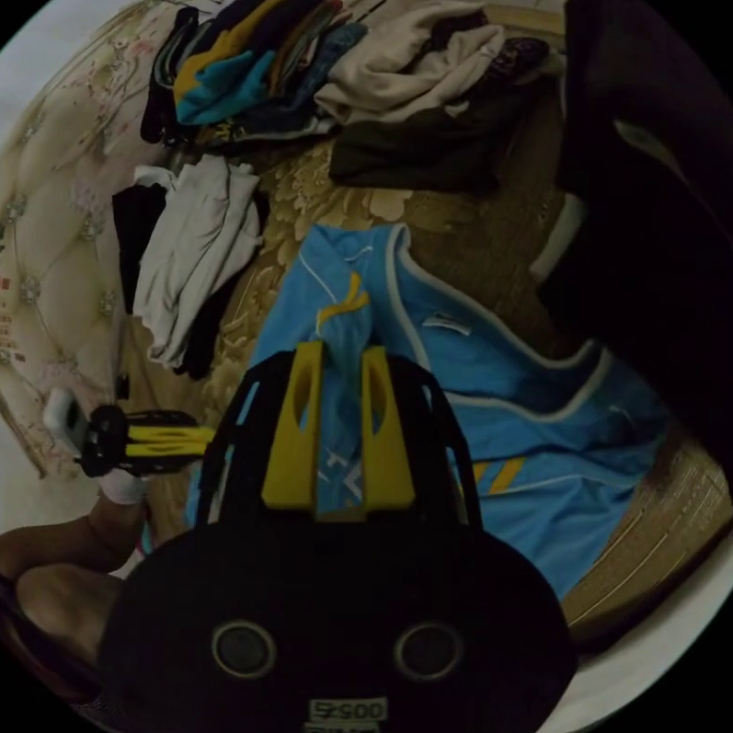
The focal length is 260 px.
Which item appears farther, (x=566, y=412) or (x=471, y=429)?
(x=471, y=429)

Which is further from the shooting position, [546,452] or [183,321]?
[183,321]

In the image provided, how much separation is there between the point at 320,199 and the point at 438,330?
0.29 metres

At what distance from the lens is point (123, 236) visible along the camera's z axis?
59.4 centimetres

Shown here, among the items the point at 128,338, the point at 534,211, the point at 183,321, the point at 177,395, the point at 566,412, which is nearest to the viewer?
the point at 566,412

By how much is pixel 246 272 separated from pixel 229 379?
20.8 centimetres

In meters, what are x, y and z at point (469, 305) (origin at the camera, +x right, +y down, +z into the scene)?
(0.090, -0.052, 0.214)

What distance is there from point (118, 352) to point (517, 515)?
5.158ft

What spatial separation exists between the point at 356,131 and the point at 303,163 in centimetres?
17.4

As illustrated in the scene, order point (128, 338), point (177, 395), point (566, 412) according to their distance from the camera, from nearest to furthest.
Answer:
point (566, 412)
point (177, 395)
point (128, 338)

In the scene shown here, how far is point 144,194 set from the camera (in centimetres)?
52.1

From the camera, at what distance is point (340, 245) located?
0.30 m

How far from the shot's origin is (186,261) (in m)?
0.40

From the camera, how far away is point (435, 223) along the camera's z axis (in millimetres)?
268

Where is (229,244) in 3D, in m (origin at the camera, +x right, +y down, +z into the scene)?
(-0.237, -0.214, 0.382)

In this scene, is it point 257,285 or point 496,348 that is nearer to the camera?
point 496,348

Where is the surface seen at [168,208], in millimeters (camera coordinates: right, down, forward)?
(-492, -400, 456)

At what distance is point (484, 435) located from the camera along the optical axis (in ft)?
0.76

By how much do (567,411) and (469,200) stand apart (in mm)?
241

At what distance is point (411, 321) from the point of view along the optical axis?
260mm

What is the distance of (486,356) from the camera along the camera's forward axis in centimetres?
23.5

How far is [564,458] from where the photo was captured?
19.0 centimetres

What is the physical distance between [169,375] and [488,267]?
79.6cm
